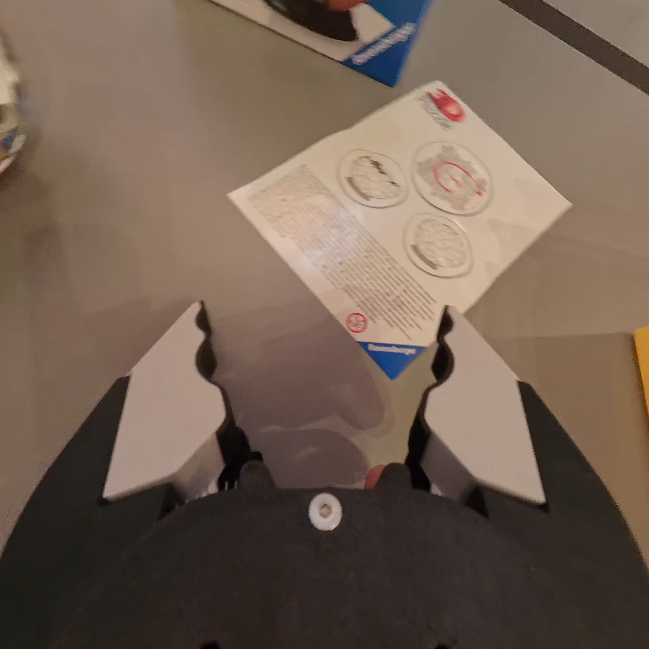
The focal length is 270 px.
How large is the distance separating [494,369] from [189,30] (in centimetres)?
29.9

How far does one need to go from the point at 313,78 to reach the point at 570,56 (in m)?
0.275

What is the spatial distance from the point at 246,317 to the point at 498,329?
155mm

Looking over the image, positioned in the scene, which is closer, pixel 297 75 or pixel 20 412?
pixel 20 412

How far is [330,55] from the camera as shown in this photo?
21.4 centimetres

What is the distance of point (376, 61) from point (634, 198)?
241 mm

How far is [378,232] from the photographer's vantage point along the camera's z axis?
7.01 inches

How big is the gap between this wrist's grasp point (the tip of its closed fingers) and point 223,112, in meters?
0.150

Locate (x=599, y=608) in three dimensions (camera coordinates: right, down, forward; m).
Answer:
(0.043, 0.044, 0.042)

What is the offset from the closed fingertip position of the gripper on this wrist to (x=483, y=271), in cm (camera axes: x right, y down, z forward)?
(10.6, -2.1, 3.0)

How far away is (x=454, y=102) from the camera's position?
8.83 inches

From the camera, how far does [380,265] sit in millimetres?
171

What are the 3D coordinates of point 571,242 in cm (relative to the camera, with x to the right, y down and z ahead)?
(18.5, -6.2, 20.4)

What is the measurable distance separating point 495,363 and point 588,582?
56mm

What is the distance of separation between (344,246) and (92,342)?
144mm

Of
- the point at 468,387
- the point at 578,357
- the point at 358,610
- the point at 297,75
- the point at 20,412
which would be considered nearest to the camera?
the point at 358,610

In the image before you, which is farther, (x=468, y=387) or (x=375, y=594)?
(x=468, y=387)

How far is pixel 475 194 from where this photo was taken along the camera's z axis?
7.89 inches

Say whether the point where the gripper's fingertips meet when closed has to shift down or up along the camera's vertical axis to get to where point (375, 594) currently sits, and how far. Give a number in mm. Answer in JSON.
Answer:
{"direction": "down", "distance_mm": 55}

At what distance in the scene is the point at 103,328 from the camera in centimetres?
13.6

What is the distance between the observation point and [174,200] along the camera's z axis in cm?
16.1

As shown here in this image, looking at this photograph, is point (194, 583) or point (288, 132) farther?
point (288, 132)

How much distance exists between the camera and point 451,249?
183 millimetres

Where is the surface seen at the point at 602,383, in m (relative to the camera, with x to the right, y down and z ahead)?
(0.178, 0.038, 0.174)

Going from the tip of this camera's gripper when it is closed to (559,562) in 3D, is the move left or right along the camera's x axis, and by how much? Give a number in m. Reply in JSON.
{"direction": "right", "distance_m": 0.040}

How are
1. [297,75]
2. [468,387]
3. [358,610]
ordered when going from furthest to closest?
[297,75], [468,387], [358,610]

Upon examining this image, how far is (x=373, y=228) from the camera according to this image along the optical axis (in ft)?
0.585
